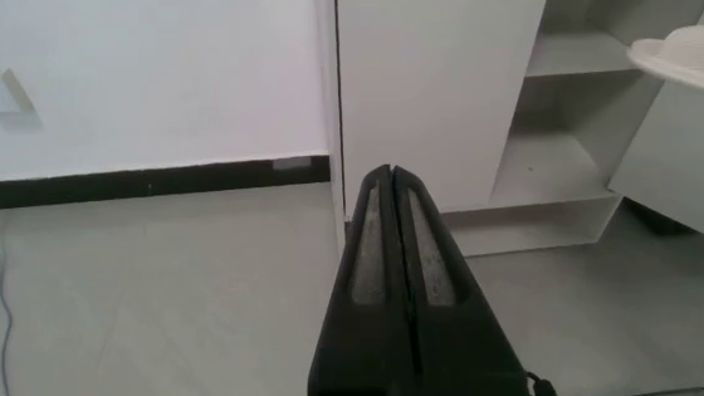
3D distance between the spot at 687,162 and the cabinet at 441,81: 39.4 centimetres
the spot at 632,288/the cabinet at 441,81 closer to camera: The cabinet at 441,81
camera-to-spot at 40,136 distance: 74.1 centimetres
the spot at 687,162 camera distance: 57.3 centimetres
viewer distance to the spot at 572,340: 64.8 centimetres
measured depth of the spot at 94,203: 83.7 centimetres
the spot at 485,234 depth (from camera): 78.1 centimetres
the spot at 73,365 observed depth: 61.5 centimetres
